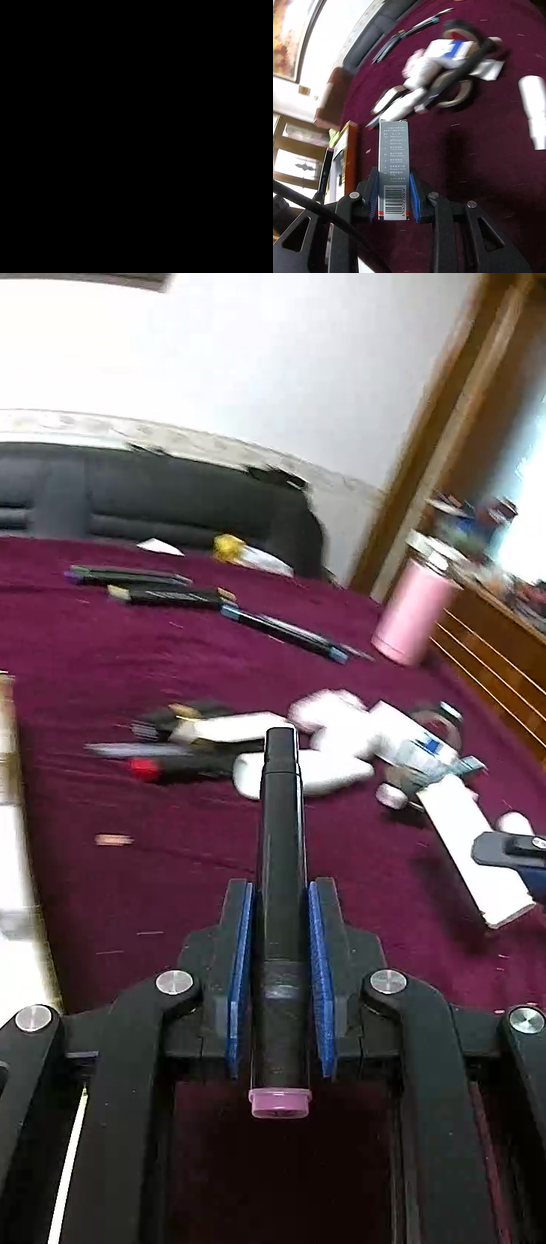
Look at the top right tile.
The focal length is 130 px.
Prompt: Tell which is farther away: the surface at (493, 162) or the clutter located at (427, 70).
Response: clutter located at (427, 70)

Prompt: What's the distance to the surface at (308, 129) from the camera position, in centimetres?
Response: 241.8

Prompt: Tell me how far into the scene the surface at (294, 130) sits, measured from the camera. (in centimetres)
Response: 214.3

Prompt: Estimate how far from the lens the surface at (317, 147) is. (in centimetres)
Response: 248.4

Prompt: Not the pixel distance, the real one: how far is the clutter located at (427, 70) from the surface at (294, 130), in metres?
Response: 3.328

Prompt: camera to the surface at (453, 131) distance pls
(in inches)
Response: 5.7

